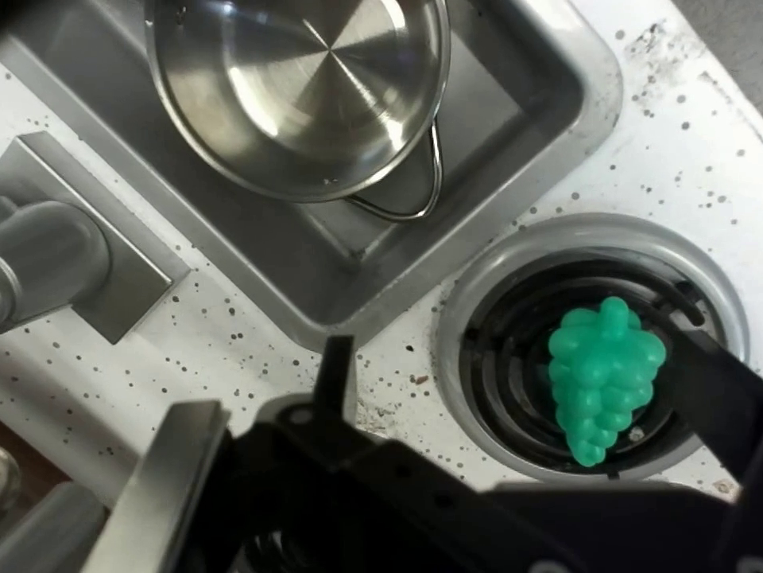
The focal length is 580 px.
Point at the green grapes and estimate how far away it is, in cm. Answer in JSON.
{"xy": [601, 374], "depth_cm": 20.6}
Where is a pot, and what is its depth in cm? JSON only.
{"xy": [304, 142], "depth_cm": 28.1}
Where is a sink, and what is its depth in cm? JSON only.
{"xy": [435, 258], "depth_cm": 25.4}
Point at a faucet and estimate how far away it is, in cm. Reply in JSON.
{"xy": [25, 254], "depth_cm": 22.1}
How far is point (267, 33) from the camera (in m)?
0.274
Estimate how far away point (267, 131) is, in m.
0.280
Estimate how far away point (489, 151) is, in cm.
28.2
